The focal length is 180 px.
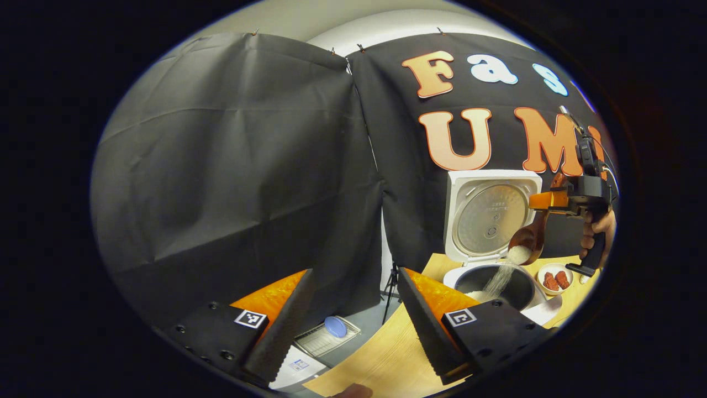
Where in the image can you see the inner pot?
(497, 284)

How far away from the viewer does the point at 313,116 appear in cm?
59.6

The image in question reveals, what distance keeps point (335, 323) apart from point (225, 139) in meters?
1.225

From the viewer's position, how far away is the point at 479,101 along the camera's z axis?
1.531 ft

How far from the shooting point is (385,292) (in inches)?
47.40

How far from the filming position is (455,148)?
613mm

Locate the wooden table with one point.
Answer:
[386, 359]

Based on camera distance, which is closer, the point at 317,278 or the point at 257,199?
the point at 257,199

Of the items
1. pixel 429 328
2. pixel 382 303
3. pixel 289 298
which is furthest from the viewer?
pixel 382 303

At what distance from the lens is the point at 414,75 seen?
617 millimetres

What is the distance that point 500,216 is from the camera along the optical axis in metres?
0.287

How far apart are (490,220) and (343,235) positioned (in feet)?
1.904

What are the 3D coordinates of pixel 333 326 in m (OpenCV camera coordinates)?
(-0.134, 0.929, 0.886)

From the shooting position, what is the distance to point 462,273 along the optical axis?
0.327 m

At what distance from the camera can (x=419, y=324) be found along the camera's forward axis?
0.078 metres

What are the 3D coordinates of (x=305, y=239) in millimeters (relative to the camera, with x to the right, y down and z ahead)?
(-171, 150, 601)

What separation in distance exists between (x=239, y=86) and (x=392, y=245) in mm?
1146

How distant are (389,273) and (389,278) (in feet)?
0.195

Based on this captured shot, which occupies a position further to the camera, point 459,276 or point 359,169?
point 359,169
